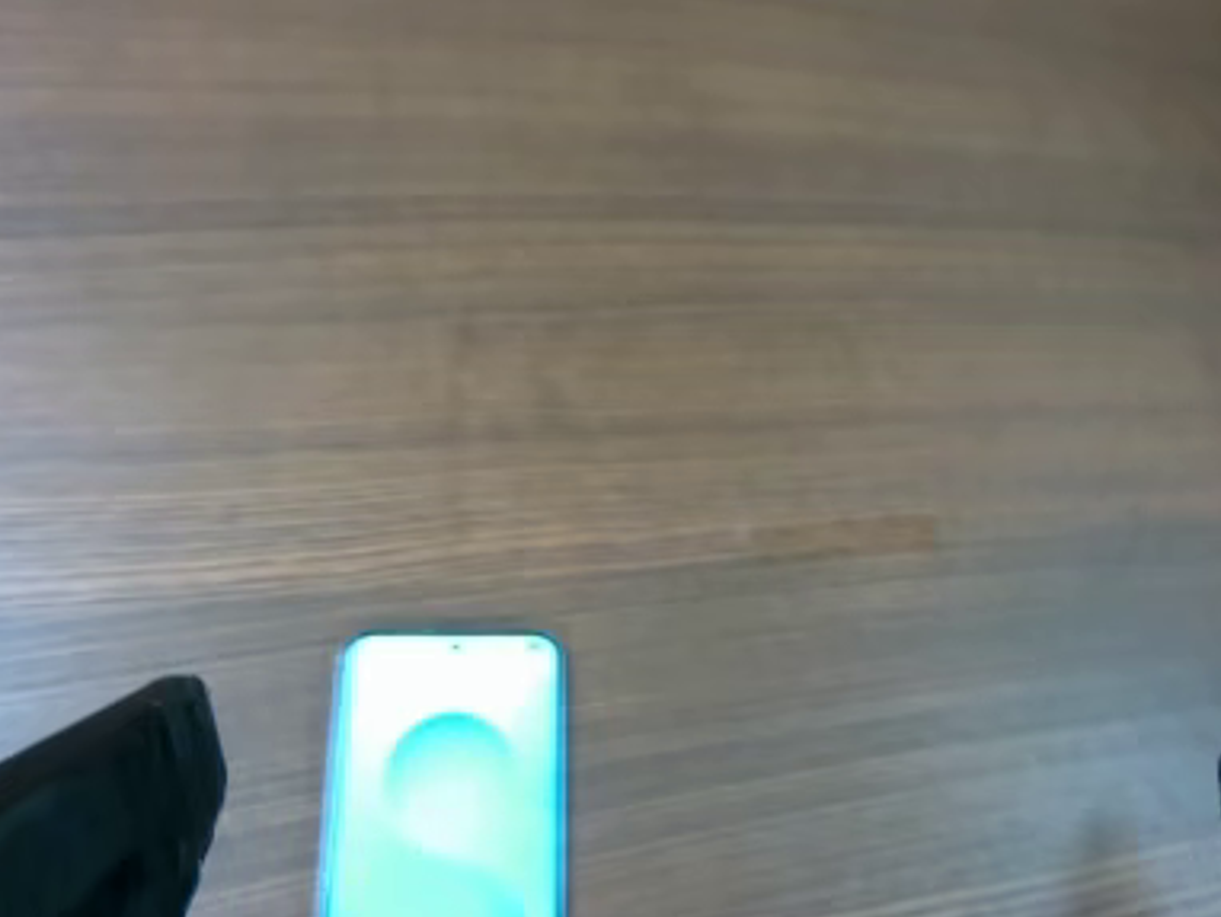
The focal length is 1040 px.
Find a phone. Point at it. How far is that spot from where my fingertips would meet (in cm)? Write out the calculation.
Where the fingertips would meet: pixel (720, 730), depth ≈ 9.5 cm
Phone: pixel (449, 707), depth ≈ 33.1 cm
Ahead = object depth − fingertip depth = 33.1 − 9.5 = 23.6 cm
Right of the fingertips ≈ -8.9 cm
Down from the fingertips ≈ 7.6 cm
Total distance = √(ahead² + right² + down²) = √(23.6² + (-8.9)² + 7.6²) = 26.3 cm
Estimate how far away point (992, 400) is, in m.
0.464
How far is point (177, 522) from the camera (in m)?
0.338
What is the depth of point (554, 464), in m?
0.388
